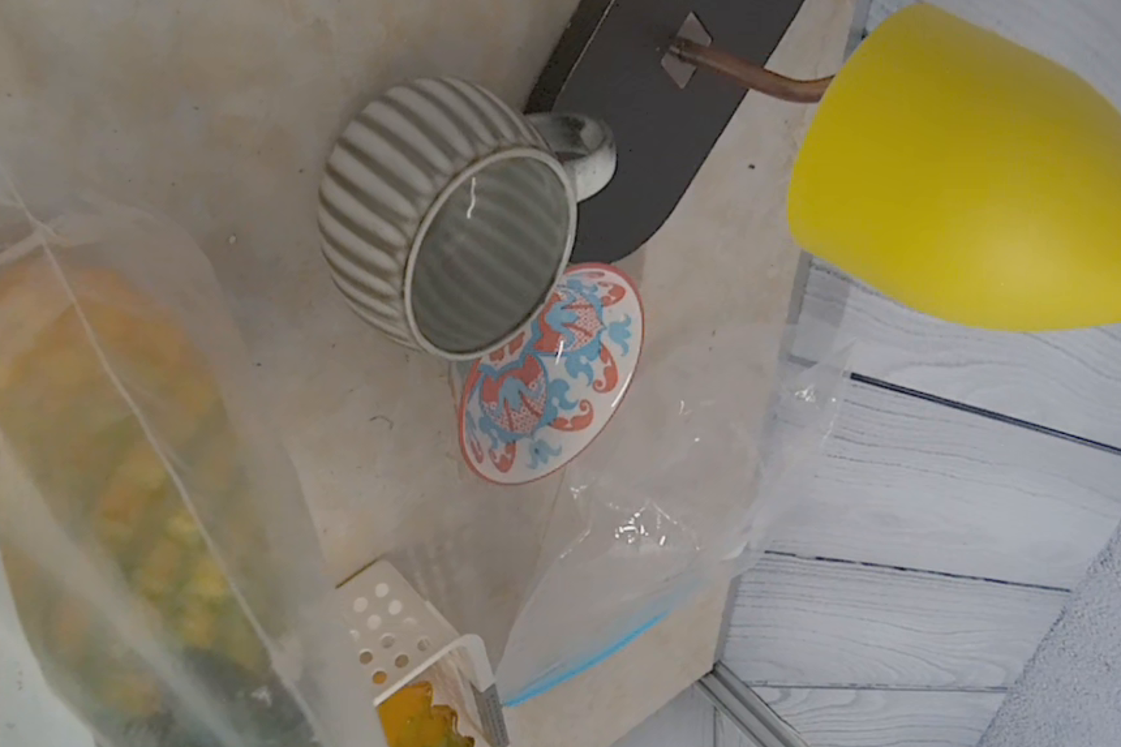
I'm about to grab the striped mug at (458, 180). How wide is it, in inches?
Around 4.2 in

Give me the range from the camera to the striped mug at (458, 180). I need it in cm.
Around 31.9 cm

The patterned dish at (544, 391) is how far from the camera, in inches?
Around 18.8 in

